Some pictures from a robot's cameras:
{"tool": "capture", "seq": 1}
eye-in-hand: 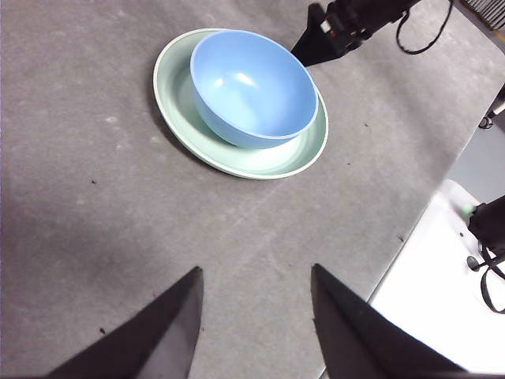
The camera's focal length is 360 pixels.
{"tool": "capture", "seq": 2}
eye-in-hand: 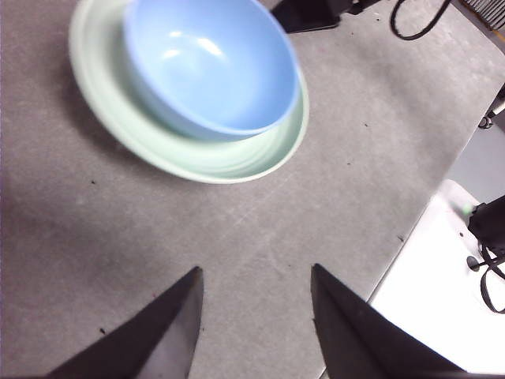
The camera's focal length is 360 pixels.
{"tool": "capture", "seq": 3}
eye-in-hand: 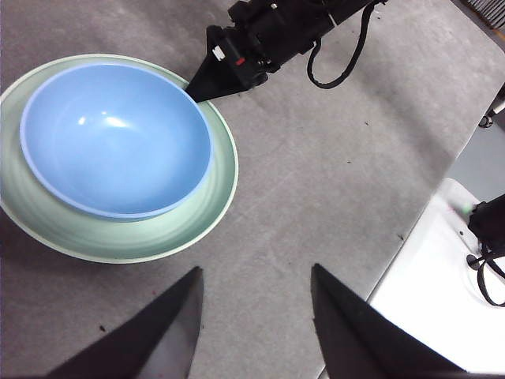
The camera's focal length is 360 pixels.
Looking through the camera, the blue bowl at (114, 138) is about 0.311 meters away.
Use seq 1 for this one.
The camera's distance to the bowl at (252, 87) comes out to 0.428 meters.
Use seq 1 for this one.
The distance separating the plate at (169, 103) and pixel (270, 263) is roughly 0.188 meters.
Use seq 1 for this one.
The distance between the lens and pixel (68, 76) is 0.347 meters.
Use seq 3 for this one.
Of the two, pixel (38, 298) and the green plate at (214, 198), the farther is the green plate at (214, 198).
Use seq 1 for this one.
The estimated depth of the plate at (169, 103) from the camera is 0.361 meters.
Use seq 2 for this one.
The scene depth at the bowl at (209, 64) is 0.364 meters.
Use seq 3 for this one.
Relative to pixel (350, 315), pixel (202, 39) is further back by 0.350 meters.
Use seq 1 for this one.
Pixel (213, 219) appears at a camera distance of 0.337 meters.
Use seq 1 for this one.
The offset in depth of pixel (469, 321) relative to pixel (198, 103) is 0.064 meters.
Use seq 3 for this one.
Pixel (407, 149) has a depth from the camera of 0.498 meters.
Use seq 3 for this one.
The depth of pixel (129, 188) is 0.300 meters.
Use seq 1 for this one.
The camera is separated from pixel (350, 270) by 0.371 meters.
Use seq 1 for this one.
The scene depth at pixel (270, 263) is 0.340 meters.
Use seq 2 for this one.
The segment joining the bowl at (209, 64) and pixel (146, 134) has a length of 0.105 meters.
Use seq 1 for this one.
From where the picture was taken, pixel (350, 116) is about 0.486 meters away.
